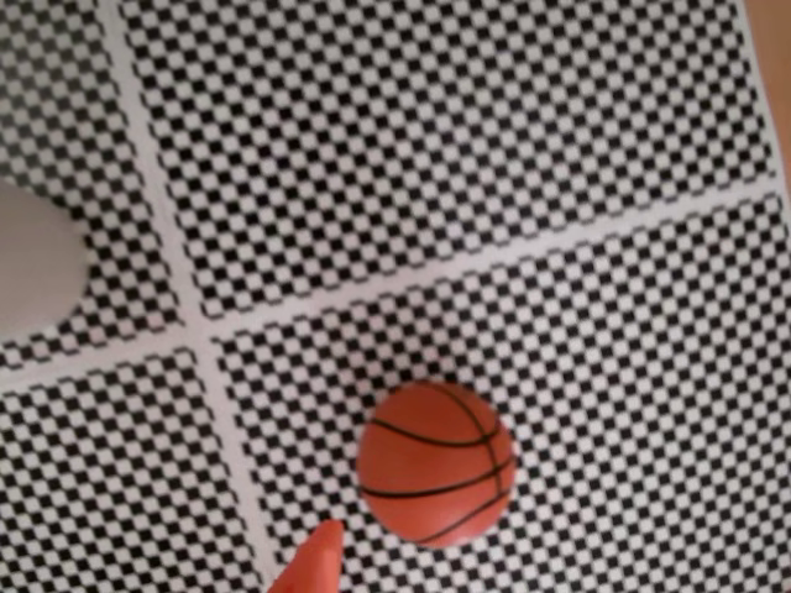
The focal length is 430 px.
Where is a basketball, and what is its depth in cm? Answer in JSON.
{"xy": [435, 460], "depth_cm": 15.7}
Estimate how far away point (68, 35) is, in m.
0.174
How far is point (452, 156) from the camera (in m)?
0.182
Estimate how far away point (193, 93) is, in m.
0.177
